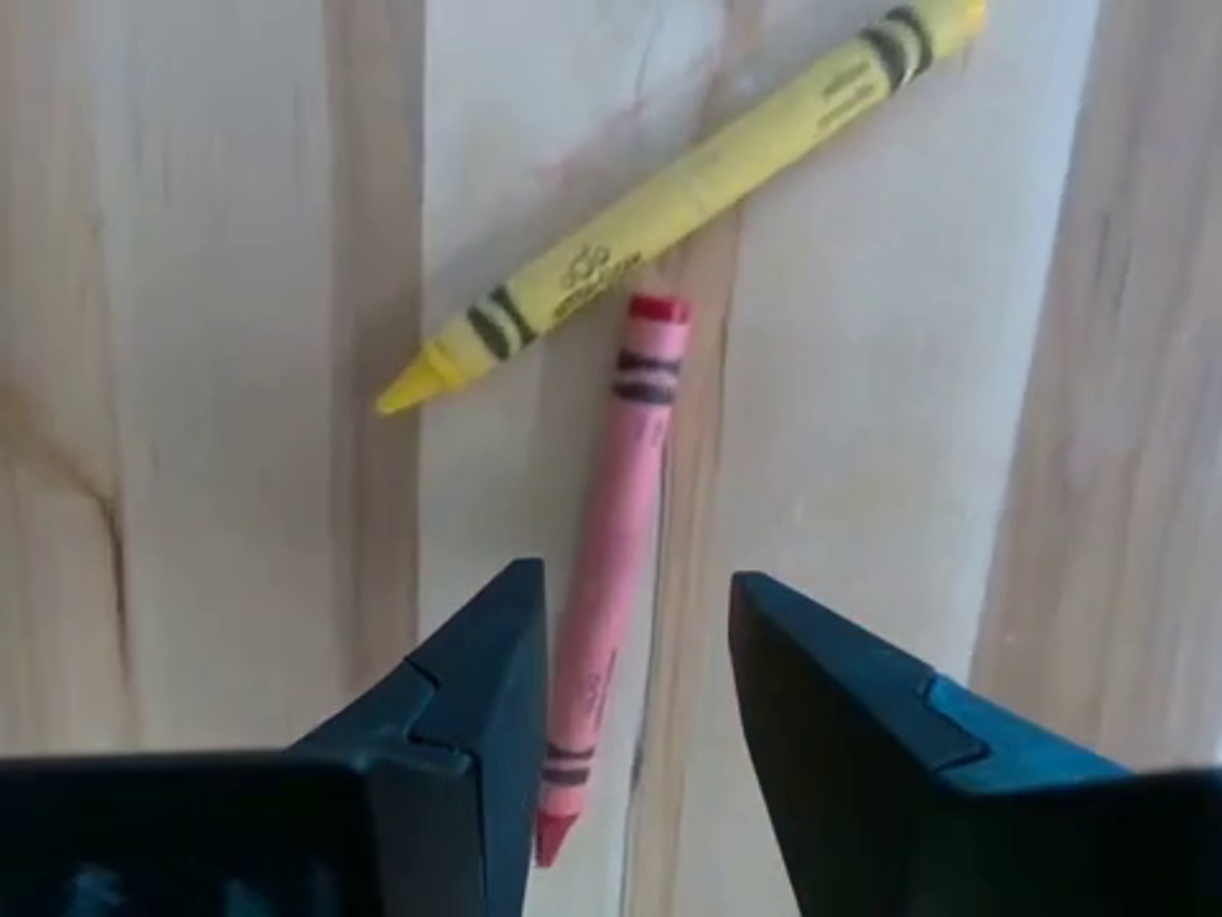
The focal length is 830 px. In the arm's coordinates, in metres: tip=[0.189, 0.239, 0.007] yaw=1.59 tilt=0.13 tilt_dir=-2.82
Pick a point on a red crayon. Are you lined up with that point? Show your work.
Red crayon: at (612, 551)
Going straight down, the gripper lands at: (652, 562)
Offset right in the picture ≈ -0.006 m
Offset up in the picture ≈ 0.002 m
Picture right, in the arm's axes = (cos(yaw), sin(yaw)) = (cos(1.59), sin(1.59)) = (-0.019, 1.000)
Picture up, in the arm's axes = (-sin(yaw), cos(yaw)) = (-1.000, -0.019)
Move = offset right × picture right + offset up × picture up = -0.006 × (-0.019, 1.000) + 0.002 × (-1.000, -0.019) = (-0.002, -0.006) m
Goal = tip + move = (0.189, 0.239) + (-0.002, -0.006) = (0.187, 0.233) m
Length of the move = √((-0.002)² + (-0.006)²) = 0.006 m
Lined up (within 0.02 m)? 0.006 < 0.02, so yes
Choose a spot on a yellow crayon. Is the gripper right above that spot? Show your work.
Yellow crayon: at (681, 189)
Going straight down, the gripper lands at: (652, 562)
Offset right in the picture ≈ 0.003 m
Offset up in the picture ≈ 0.052 m
Picture right, in the arm's axes = (cos(yaw), sin(yaw)) = (cos(1.59), sin(1.59)) = (-0.019, 1.000)
Picture up, in the arm's axes = (-sin(yaw), cos(yaw)) = (-1.000, -0.019)
Move = offset right × picture right + offset up × picture up = 0.003 × (-0.019, 1.000) + 0.052 × (-1.000, -0.019) = (-0.052, 0.002) m
Goal = tip + move = (0.189, 0.239) + (-0.052, 0.002) = (0.137, 0.241) m
Length of the move = √((-0.052)² + 0.002²) = 0.052 m
Lined up (within 0.02 m)? 0.052 ≥ 0.02, so no
